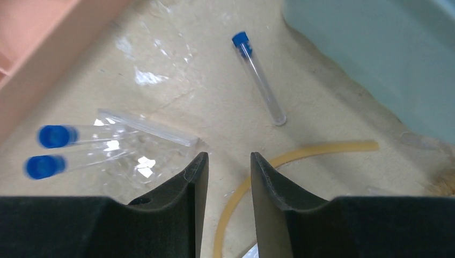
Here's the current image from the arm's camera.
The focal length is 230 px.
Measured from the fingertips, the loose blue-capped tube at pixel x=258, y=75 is 9cm away.
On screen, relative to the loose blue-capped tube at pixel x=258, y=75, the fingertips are lower.
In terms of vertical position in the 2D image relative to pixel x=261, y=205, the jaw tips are further up.
